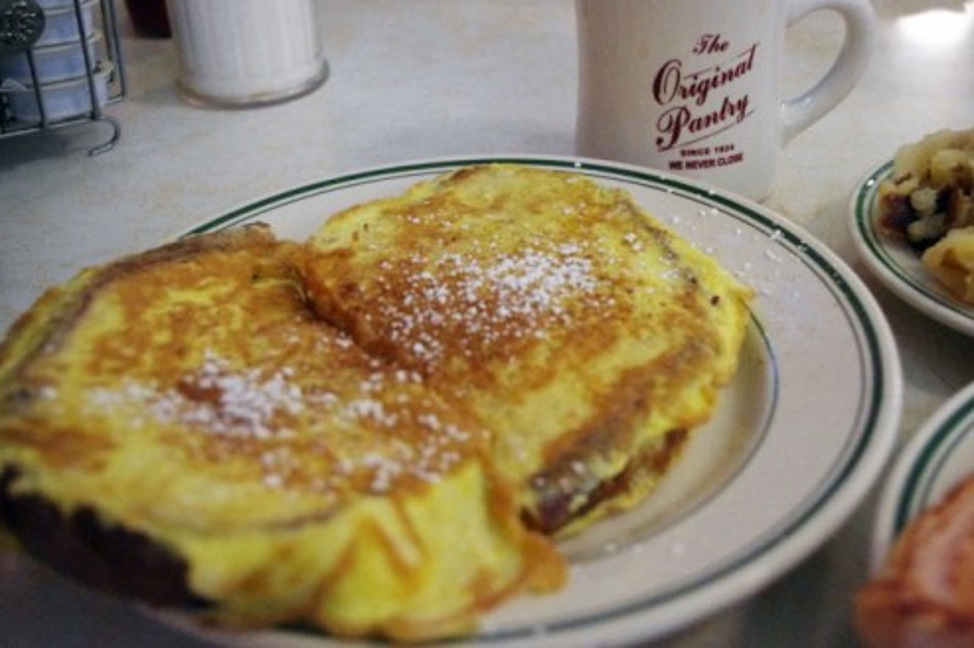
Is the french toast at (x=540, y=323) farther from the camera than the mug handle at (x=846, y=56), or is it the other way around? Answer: The mug handle.
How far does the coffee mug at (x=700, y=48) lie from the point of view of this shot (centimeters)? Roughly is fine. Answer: 54 centimeters.
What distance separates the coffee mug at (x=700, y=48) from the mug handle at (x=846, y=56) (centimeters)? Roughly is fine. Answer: 7 centimeters.
